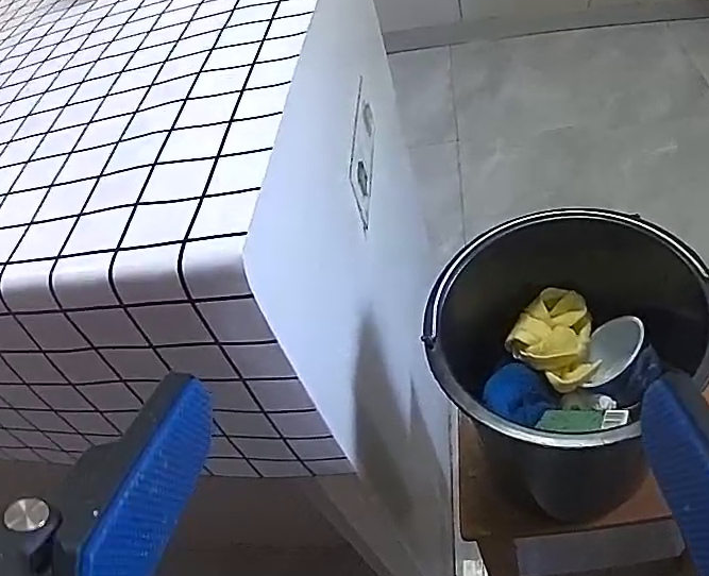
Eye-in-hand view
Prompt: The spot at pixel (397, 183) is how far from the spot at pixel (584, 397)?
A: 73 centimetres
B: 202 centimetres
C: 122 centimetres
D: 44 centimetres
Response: D

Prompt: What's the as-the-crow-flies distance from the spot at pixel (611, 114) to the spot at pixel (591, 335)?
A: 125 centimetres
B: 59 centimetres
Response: A

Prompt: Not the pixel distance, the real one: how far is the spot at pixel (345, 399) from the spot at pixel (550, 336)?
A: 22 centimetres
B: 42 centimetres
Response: A

